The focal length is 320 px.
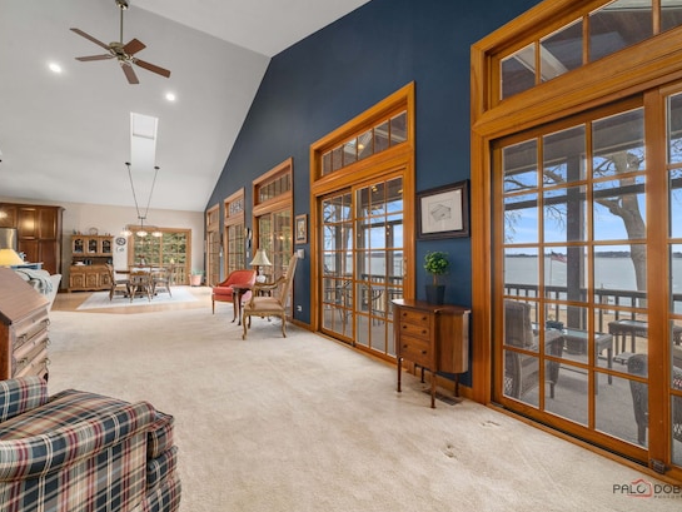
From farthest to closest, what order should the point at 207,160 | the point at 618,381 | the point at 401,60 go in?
the point at 207,160 > the point at 401,60 > the point at 618,381

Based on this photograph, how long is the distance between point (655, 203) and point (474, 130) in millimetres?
1221

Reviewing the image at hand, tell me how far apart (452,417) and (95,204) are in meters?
12.1

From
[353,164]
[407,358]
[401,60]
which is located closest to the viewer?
[407,358]

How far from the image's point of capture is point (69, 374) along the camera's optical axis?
2.91 metres

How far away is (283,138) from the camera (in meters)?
5.64

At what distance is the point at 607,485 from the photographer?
159 cm

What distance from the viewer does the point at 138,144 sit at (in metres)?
7.82

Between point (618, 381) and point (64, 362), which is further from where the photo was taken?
point (64, 362)

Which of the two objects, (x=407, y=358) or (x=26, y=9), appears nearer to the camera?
(x=407, y=358)

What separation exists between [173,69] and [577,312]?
6.94 m

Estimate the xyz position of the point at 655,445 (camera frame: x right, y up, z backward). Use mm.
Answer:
(1601, -966, -1680)

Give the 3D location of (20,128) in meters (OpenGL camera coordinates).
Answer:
(-6.93, 2.76, -6.77)

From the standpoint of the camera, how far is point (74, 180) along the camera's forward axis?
29.1ft

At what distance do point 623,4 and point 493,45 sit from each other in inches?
28.6

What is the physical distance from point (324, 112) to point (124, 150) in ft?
20.7

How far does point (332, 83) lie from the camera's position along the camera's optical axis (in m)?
4.35

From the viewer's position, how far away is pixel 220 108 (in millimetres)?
7038

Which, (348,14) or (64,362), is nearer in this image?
(64,362)

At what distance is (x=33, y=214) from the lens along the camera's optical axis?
897cm

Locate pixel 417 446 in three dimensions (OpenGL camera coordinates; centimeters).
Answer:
(44, -111, -188)

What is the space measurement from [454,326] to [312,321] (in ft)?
9.10

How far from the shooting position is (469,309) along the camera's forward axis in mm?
2485
